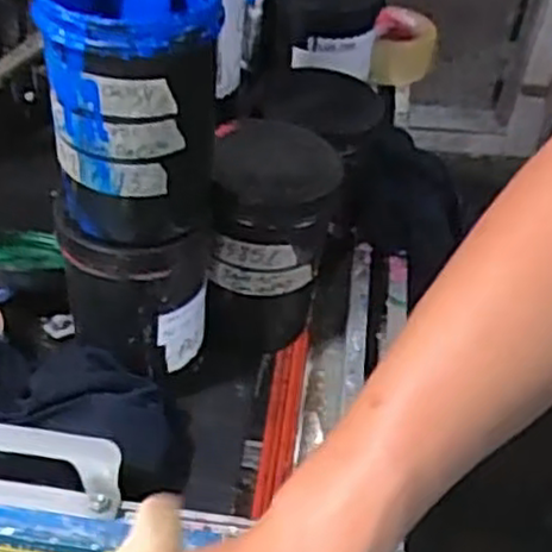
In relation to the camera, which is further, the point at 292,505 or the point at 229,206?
the point at 229,206

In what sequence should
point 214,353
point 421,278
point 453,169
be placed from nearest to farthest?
1. point 214,353
2. point 421,278
3. point 453,169

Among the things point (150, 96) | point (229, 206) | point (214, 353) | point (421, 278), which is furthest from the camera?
point (421, 278)

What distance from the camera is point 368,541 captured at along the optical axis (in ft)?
1.18

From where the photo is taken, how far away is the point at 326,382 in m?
0.71

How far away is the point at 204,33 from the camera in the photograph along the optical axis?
1.612 ft

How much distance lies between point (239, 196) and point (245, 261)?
0.06 meters

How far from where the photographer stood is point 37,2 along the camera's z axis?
482mm

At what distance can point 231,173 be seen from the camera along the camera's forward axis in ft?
2.07

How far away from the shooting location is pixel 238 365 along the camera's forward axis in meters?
0.72

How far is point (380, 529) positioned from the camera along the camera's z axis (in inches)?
14.23

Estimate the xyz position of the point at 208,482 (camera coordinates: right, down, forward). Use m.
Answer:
(-0.051, 0.156, 0.633)

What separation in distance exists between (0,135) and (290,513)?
27.36 inches

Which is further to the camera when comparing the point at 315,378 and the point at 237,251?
the point at 315,378

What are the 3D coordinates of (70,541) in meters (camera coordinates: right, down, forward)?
(-0.132, 0.171, 0.531)

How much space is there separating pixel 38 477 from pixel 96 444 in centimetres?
4.8

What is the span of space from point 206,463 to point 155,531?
20.0 cm

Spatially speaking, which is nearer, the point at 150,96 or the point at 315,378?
the point at 150,96

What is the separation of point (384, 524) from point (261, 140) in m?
0.36

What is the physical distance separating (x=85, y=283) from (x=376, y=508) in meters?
0.31

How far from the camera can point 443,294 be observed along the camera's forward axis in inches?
16.11

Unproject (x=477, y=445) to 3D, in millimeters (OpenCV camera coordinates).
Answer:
(90, 76, 380)

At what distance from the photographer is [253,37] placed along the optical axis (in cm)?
103.5
